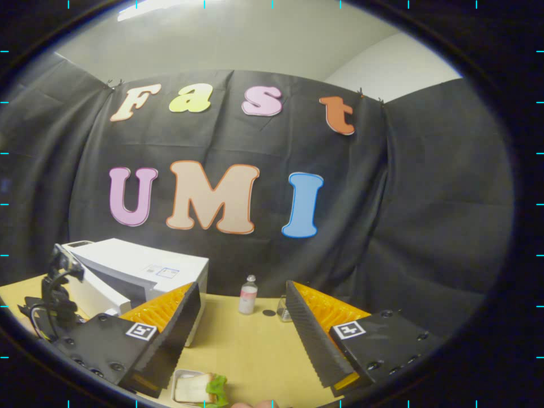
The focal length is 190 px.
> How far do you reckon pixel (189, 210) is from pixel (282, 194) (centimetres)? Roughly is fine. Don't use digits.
thirty-nine centimetres
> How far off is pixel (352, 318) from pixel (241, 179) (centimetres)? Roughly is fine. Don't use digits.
seventy centimetres
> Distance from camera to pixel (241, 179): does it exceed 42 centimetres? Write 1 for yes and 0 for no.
1
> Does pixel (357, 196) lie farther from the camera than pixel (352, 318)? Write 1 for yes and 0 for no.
1
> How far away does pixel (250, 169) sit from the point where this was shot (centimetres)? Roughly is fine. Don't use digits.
seventy-four centimetres
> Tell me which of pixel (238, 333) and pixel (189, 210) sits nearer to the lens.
pixel (238, 333)
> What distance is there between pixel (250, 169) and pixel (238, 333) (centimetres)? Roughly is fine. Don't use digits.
seventy-one centimetres
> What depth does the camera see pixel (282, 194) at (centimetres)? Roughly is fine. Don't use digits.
seventy-seven centimetres
